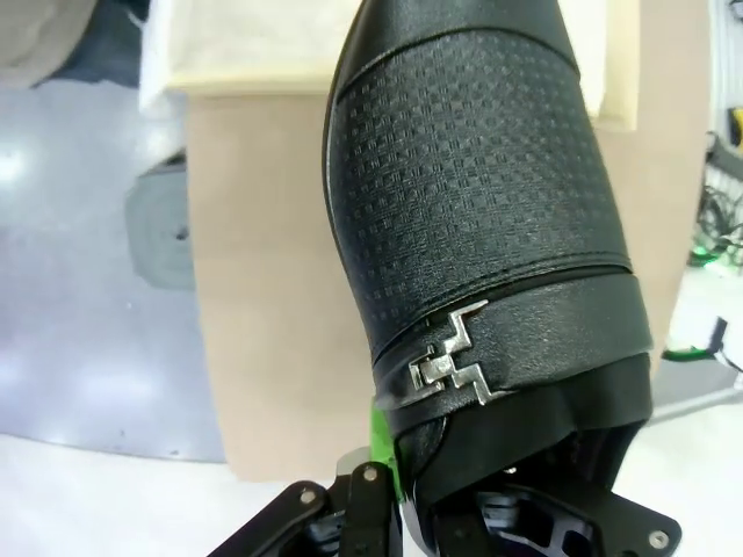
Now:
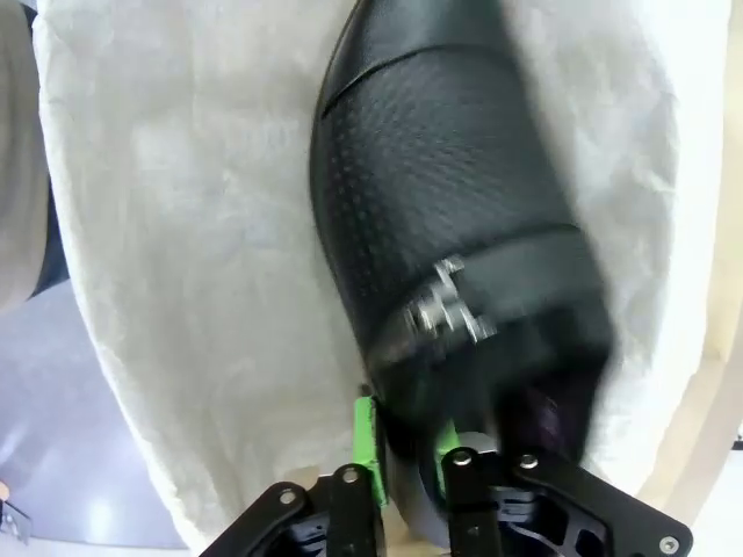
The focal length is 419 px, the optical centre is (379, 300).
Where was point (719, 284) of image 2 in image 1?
[614, 60]
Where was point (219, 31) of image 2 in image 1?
out of view
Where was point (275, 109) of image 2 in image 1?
out of view
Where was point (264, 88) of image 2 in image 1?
out of view
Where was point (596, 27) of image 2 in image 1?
out of view
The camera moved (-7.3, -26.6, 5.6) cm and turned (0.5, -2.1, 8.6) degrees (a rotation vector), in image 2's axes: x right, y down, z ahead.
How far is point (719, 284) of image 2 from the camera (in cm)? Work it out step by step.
Match in image 1: (614, 60)
Lens distortion: too large to triangulate
Depth: about 27.4 cm
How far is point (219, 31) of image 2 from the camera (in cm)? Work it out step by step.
Match in image 1: out of view, so can't triangulate
Depth: about 17.2 cm
